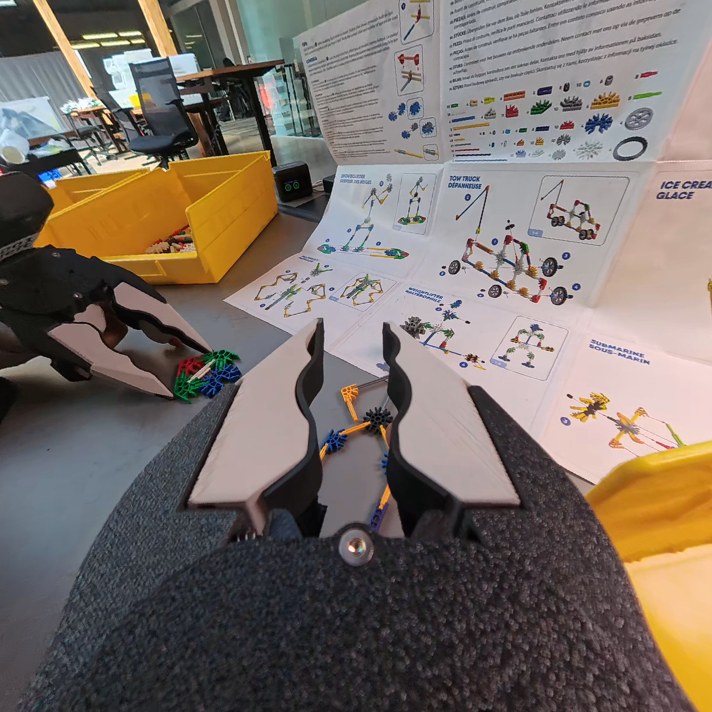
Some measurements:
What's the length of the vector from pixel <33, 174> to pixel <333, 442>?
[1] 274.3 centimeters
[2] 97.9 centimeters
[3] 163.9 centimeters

1

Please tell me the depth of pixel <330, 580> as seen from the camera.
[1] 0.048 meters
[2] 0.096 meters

1

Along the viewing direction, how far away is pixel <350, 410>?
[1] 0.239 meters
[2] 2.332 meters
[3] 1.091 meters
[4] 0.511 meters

1

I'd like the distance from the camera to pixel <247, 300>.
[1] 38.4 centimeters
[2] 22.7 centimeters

1

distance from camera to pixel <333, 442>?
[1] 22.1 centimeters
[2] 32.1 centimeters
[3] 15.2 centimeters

1

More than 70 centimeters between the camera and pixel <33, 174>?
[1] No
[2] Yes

2

